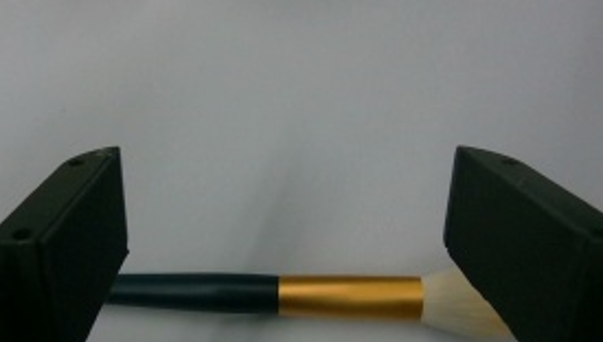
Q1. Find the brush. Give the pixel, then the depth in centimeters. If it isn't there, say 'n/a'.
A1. 349,299, 15.8 centimeters

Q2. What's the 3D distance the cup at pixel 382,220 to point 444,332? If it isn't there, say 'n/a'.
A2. n/a

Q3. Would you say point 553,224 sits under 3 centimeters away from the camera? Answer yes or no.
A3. no

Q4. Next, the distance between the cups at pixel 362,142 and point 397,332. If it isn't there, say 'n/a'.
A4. n/a

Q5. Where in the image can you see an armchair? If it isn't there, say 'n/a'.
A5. n/a

